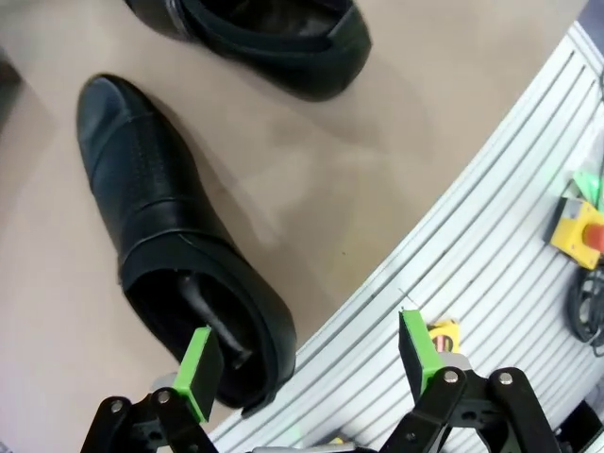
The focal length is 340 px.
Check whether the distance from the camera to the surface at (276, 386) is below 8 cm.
no
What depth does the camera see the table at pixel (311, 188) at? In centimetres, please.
26.0 cm
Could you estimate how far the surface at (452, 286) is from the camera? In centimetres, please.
42.1 cm
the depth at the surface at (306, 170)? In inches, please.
10.1 in
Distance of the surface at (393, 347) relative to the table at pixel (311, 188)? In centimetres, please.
28.2 cm
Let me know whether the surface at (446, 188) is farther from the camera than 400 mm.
no
